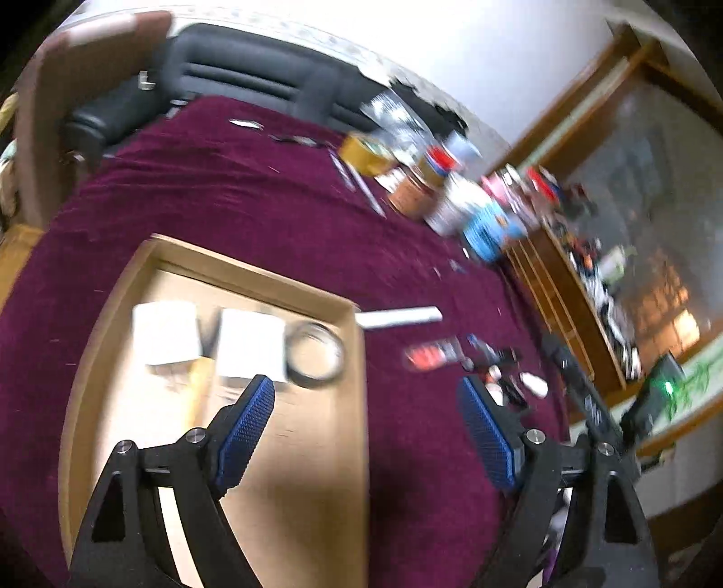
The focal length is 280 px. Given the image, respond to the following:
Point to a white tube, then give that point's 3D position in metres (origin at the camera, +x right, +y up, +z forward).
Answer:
(398, 315), at (0.041, -0.012, 0.317)

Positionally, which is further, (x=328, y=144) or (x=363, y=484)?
(x=328, y=144)

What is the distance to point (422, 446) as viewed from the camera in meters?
0.25

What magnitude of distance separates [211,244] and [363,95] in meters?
1.25

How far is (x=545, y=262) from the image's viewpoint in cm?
102.3

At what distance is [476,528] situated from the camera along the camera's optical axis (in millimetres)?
214

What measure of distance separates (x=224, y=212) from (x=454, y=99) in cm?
165.1

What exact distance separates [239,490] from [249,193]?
1.044ft

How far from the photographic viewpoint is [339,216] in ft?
1.23

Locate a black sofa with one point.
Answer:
[253,77]

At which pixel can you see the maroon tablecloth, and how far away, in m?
[226, 199], 0.282 m

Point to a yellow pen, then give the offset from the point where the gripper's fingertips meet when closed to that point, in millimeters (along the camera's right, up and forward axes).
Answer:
(199, 385), offset (-120, -24, 42)

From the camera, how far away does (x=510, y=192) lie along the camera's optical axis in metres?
0.44

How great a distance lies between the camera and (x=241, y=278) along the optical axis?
0.21 metres

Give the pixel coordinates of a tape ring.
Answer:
(315, 348)

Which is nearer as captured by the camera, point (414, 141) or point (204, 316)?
point (204, 316)

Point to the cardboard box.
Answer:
[253, 452]

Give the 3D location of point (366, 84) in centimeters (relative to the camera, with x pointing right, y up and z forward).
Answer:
(2.0, 107.2, 103.1)

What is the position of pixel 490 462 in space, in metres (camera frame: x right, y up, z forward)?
(0.041, -0.050, 0.072)

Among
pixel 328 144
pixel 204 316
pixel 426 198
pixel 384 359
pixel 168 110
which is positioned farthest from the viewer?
pixel 168 110

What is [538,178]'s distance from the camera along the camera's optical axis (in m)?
0.39

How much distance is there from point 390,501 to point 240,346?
0.594ft

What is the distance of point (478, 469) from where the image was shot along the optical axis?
262 millimetres
